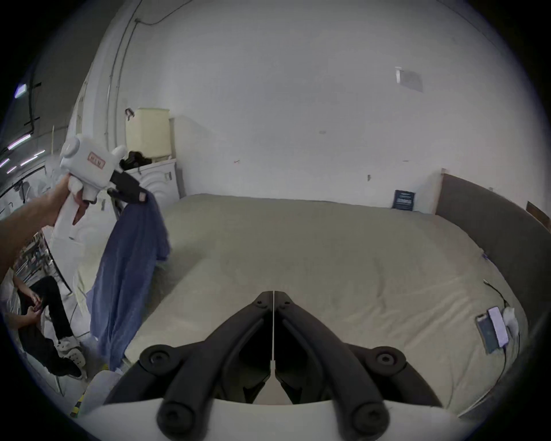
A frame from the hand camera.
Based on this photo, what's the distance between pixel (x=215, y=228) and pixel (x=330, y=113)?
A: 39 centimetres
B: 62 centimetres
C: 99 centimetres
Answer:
C
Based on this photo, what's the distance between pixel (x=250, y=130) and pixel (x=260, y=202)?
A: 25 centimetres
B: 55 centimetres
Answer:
B
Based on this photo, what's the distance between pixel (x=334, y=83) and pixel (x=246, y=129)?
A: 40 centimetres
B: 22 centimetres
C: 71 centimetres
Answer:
C
